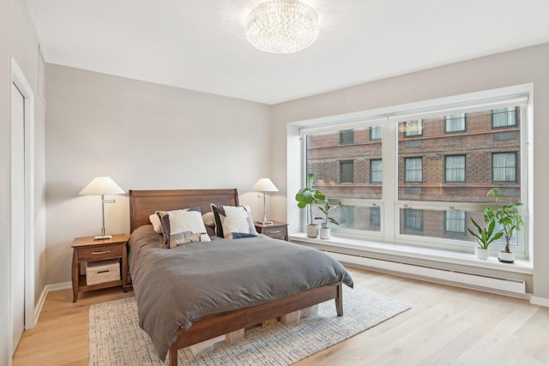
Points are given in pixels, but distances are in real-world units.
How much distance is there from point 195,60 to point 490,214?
367 cm

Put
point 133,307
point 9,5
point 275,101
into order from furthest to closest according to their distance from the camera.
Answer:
1. point 275,101
2. point 133,307
3. point 9,5

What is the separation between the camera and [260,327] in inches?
98.9

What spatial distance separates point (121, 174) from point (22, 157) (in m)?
1.37

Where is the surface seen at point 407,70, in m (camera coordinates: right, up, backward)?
(1.63, 1.38, -3.66)

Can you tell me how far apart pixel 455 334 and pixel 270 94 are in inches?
149

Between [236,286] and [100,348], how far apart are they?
1.12 meters

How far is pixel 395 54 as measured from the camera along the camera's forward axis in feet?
10.4

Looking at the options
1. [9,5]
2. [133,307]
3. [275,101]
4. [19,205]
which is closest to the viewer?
[9,5]

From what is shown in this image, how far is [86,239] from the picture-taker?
339 centimetres

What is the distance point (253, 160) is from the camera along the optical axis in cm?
510

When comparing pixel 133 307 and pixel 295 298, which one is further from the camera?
pixel 133 307

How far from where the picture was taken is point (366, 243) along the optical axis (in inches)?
173

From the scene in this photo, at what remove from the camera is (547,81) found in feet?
9.52

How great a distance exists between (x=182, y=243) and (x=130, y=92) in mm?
2164

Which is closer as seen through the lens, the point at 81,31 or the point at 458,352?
the point at 458,352

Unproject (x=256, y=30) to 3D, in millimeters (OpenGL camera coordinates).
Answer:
(-143, 1181, -2312)

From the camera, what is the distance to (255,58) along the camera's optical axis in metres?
3.29

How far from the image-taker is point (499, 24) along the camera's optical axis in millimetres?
2555

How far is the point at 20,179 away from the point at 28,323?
1226 mm

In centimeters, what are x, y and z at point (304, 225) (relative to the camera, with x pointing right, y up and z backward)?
(54, -76, -531)

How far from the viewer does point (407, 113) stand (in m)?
4.13

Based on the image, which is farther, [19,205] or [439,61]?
[439,61]
